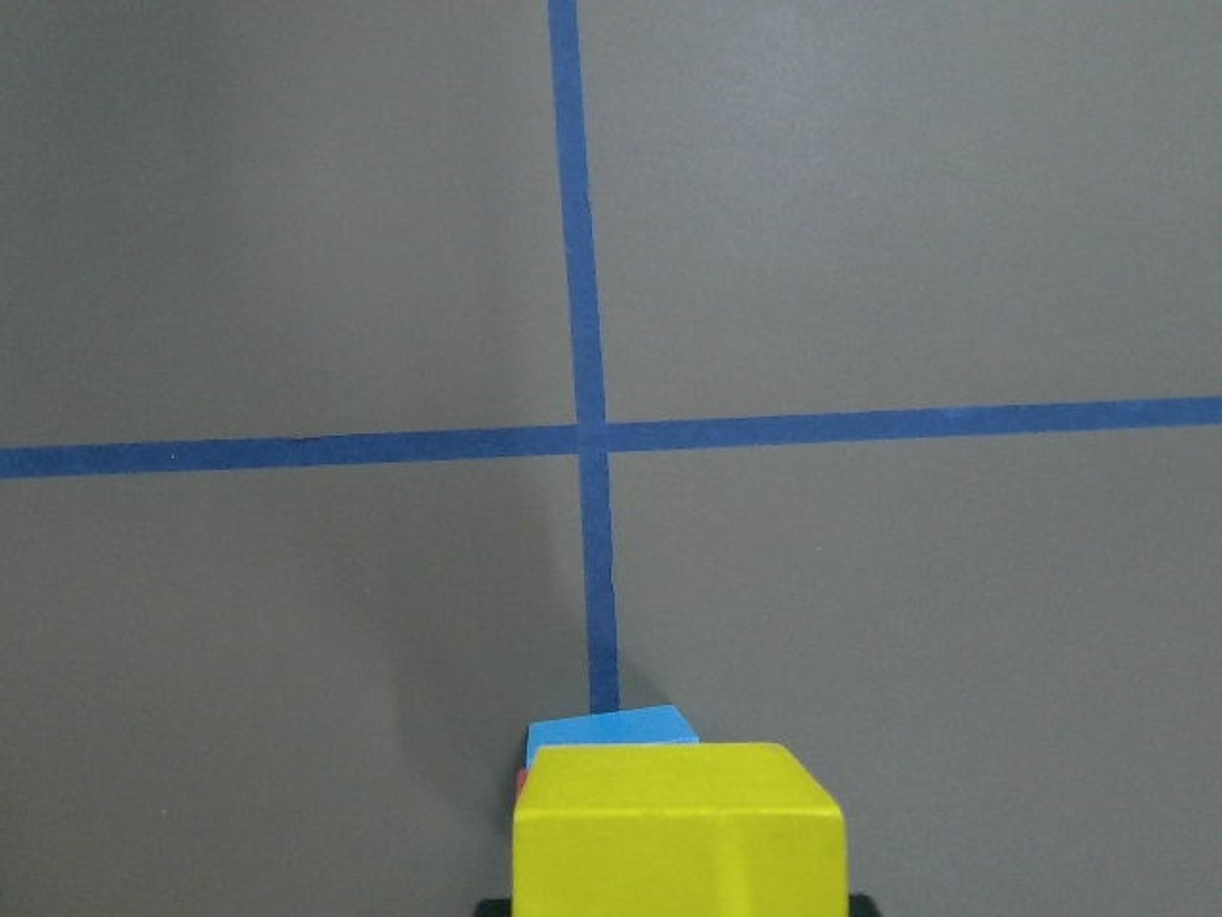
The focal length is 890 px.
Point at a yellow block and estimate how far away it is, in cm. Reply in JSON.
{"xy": [707, 830], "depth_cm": 14.2}
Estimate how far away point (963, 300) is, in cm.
31.0
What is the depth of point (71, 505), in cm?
28.6
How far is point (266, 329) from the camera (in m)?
0.294
